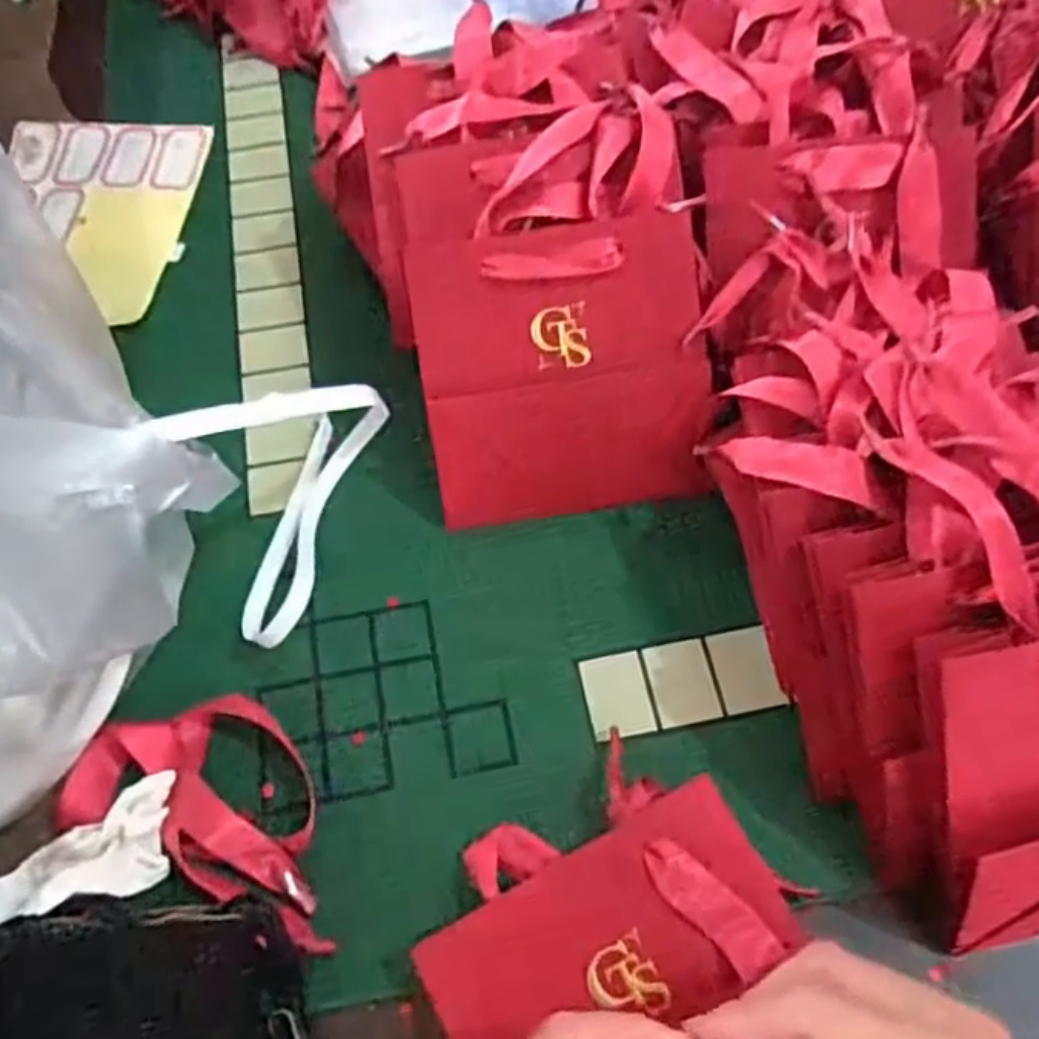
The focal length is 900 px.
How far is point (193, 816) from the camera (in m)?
0.39
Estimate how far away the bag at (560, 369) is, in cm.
44.3
